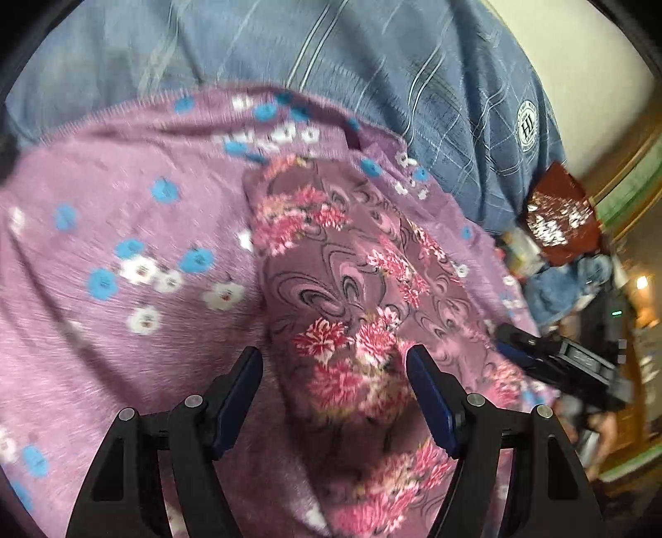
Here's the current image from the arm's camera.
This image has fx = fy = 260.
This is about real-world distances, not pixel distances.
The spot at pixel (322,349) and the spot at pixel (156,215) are 115 mm apart.
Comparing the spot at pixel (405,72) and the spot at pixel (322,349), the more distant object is the spot at pixel (405,72).
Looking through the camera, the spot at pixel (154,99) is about 124 mm away.
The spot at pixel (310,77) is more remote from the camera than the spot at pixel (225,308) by 59 mm.
